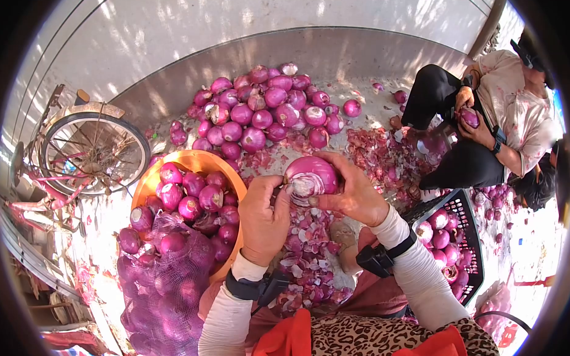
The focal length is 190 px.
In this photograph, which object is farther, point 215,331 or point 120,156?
point 120,156

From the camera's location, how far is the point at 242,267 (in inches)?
9.31

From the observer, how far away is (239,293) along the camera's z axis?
22.6 cm

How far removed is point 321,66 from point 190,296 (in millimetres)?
1120

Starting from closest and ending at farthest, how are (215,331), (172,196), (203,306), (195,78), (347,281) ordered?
(215,331) < (203,306) < (172,196) < (347,281) < (195,78)

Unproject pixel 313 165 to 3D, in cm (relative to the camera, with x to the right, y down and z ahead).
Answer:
(3.9, -1.7, 26.0)

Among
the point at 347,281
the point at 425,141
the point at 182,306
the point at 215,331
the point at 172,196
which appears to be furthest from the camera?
the point at 425,141

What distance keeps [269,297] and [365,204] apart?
0.21 m

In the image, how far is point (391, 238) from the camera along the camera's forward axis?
23.9 cm

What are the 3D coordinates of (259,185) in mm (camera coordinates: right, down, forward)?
(-32, 10, 240)

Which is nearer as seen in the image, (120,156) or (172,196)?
(172,196)

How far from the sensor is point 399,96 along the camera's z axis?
88.4 cm

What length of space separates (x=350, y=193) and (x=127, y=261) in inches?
25.44

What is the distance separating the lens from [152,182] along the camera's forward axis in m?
0.62

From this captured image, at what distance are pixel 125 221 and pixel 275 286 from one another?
1.03 m

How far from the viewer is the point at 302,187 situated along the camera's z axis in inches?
10.56

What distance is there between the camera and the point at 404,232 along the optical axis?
0.761ft

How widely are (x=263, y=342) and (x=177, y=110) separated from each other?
3.511 ft

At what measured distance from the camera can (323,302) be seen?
0.61m

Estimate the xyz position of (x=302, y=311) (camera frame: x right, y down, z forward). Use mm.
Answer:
(35, 265, 302)

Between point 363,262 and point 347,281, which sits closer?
point 363,262

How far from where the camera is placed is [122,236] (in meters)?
0.44

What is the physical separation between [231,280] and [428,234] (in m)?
0.64
